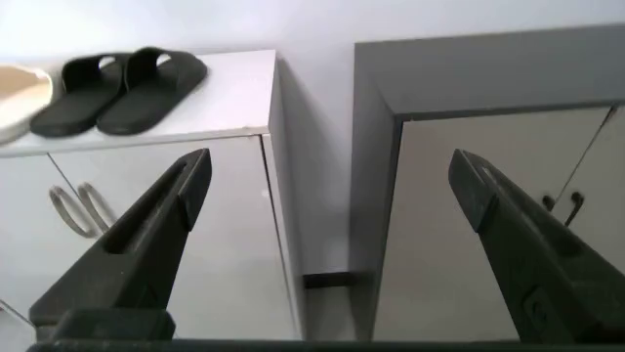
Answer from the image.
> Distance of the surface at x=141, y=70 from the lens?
453 millimetres.
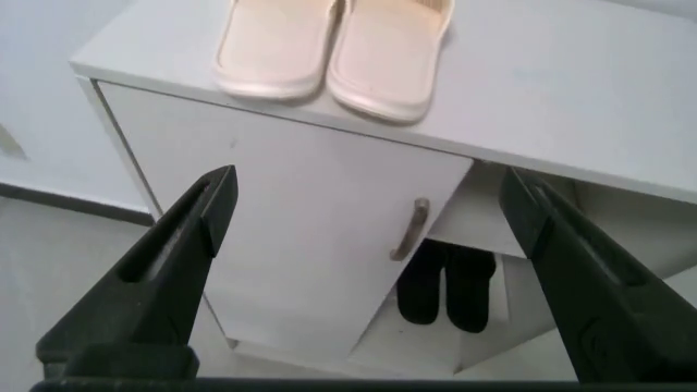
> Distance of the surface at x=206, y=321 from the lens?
796 millimetres.
